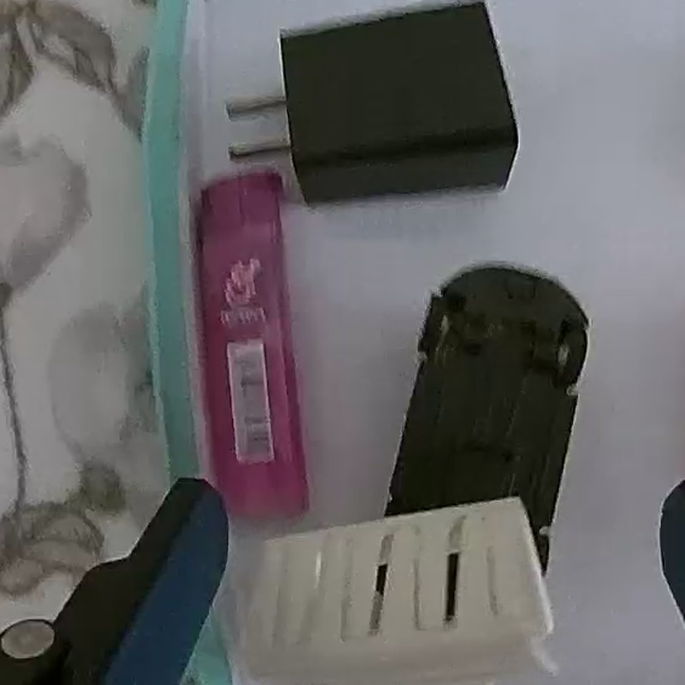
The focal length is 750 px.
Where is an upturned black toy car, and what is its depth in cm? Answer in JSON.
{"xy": [491, 401], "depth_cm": 15.1}
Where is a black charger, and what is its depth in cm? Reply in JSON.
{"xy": [401, 119], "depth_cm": 16.2}
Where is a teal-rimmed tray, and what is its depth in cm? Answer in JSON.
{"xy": [164, 193], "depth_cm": 15.6}
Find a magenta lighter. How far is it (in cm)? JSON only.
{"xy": [254, 344], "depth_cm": 16.3}
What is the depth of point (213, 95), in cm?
19.0
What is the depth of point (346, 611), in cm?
11.6
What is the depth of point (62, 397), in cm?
16.8
